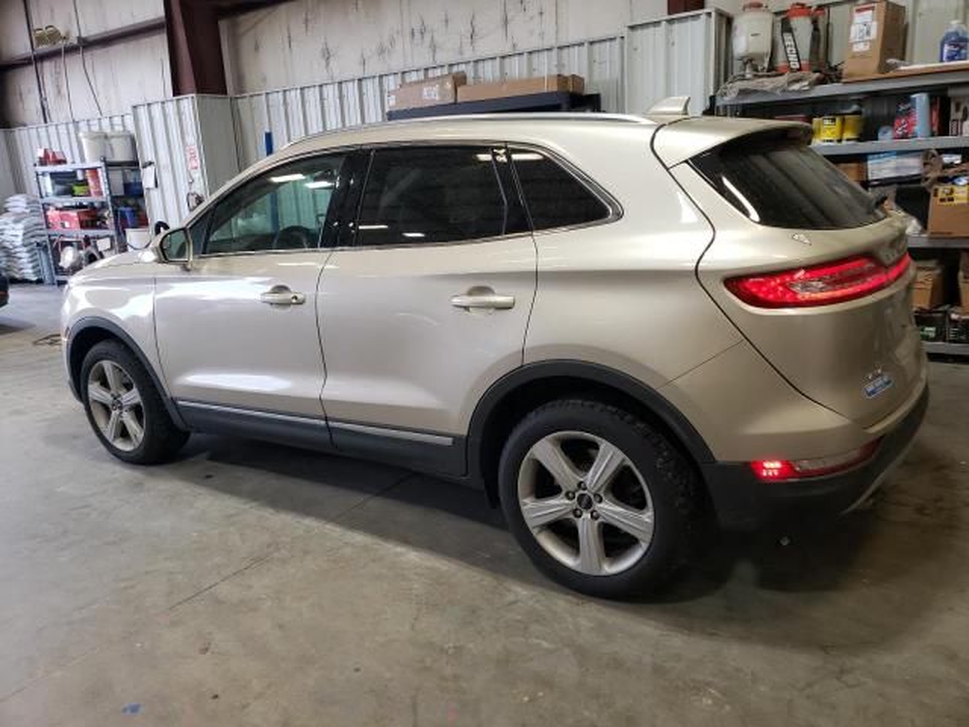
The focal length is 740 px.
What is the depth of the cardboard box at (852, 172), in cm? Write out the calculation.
Edge pixels: (836, 166), (866, 165)
Physical size ~ 20.3 cm
Size in pixels = sqrt((866 - 836)**2 + (166 - 165)**2) = 30 px
Distance from the camera = focal length * physical size / size in pixels = 740 * 20.3 / 30 = 500.7 cm
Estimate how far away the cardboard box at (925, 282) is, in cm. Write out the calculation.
Edge pixels: (927, 260), (927, 310)
Physical size ~ 33.5 cm
Size in pixels = 310 - 260 = 50 px
Distance from the camera = focal length * physical size / size in pixels = 740 * 33.5 / 50 = 495.8 cm
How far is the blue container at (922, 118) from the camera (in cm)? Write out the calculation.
Edge pixels: (920, 92), (924, 138)
Physical size ~ 29.7 cm
Size in pixels = sqrt((924 - 920)**2 + (138 - 92)**2) = 46 px
Distance from the camera = focal length * physical size / size in pixels = 740 * 29.7 / 46 = 477.8 cm
